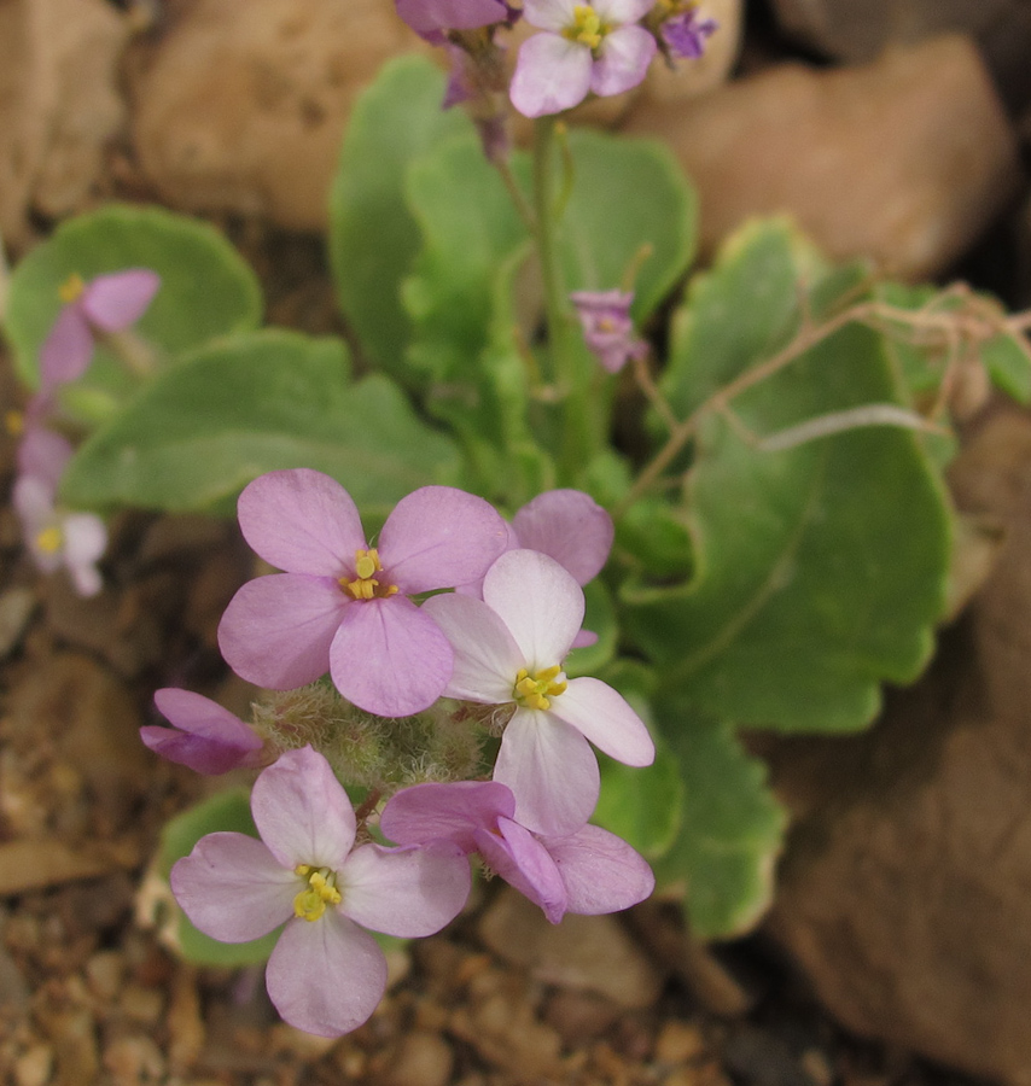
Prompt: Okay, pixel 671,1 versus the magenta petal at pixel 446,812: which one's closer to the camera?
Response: the magenta petal at pixel 446,812

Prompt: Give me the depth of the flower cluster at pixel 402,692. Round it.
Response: 10cm

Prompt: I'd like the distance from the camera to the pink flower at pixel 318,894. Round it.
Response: 10cm

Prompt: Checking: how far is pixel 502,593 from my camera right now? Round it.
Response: 11cm

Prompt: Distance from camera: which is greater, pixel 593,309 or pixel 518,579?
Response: pixel 593,309

